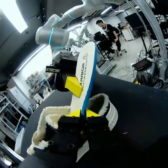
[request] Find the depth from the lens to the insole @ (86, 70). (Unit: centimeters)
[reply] 12.4 centimeters.
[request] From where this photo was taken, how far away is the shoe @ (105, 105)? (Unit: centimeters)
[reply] 12.2 centimeters.
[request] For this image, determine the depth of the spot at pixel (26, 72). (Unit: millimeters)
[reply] 3501 millimeters.
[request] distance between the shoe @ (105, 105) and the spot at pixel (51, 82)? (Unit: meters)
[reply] 4.335 meters.
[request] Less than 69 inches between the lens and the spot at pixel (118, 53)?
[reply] No.
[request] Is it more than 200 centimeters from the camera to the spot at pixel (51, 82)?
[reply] Yes.
